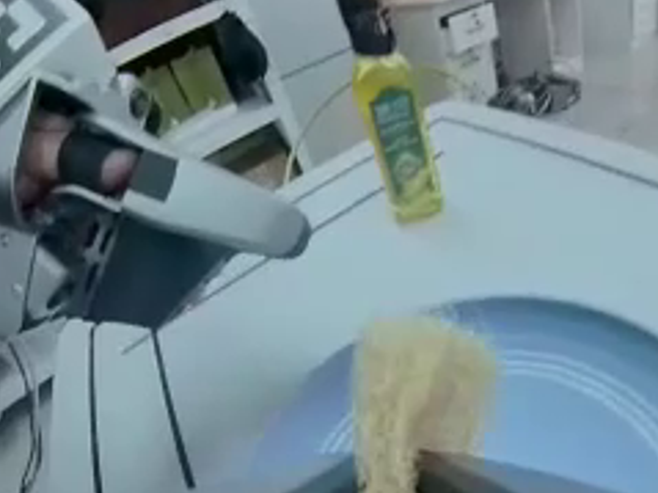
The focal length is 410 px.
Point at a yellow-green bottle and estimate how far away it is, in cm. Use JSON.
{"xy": [386, 97], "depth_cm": 30.8}
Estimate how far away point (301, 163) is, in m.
1.746
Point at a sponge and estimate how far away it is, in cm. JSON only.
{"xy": [425, 375], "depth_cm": 10.2}
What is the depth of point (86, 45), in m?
0.146
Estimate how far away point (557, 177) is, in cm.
37.9
